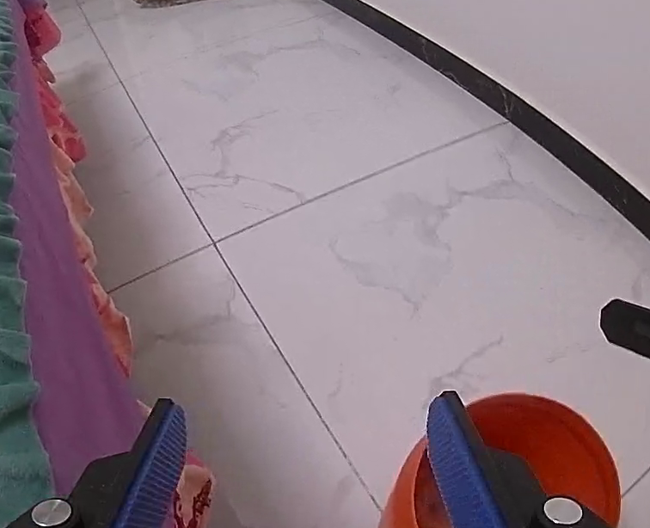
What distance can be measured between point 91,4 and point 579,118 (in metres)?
2.017

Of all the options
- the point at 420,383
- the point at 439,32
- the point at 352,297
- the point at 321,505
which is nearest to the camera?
the point at 321,505

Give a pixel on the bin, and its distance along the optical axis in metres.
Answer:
(564,452), 0.487 metres

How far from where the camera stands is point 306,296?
92.3 centimetres

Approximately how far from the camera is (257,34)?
160.0 centimetres

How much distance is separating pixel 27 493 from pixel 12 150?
38.4 centimetres

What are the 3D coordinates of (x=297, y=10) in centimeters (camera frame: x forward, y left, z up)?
(171.8, 8.8, 89.5)

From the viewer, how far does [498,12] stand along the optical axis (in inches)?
43.72

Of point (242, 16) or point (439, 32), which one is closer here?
point (439, 32)

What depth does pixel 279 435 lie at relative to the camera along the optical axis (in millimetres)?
761

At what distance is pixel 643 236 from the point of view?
0.996m

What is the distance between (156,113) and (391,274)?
0.800m

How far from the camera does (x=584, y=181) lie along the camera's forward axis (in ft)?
3.615

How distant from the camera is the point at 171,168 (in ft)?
3.836

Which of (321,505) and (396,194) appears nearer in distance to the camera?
(321,505)

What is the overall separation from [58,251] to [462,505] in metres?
0.486

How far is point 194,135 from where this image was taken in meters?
1.245

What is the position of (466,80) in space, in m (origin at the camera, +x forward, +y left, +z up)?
(1.316, -0.378, 0.489)
